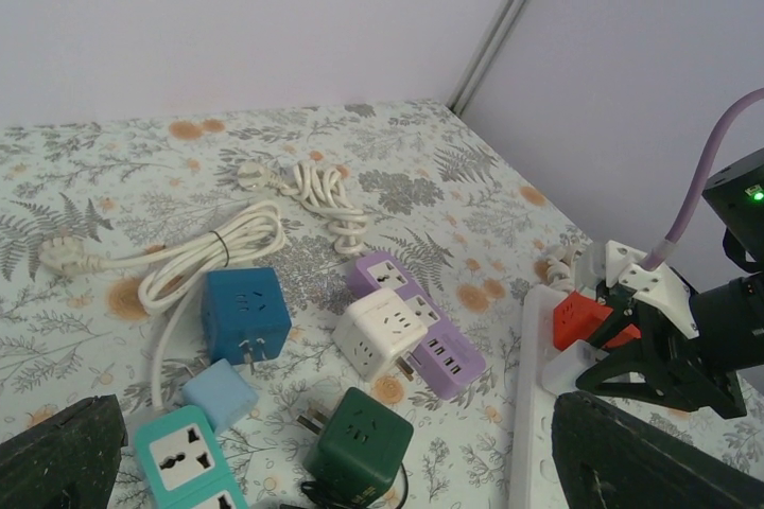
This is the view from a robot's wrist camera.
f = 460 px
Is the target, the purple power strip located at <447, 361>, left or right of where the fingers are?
Right for the purple power strip located at <447, 361>.
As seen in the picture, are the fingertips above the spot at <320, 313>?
No.
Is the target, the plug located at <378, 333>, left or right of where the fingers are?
Right for the plug located at <378, 333>.
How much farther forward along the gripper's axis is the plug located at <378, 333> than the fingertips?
251 mm or so.
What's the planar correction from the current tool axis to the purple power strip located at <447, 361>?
You'd move 108 mm right and 200 mm down.
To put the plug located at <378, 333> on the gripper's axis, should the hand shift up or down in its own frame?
Shift down.
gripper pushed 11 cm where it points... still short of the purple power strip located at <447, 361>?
yes
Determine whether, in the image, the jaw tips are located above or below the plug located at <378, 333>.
In the image, the jaw tips are below the plug located at <378, 333>.
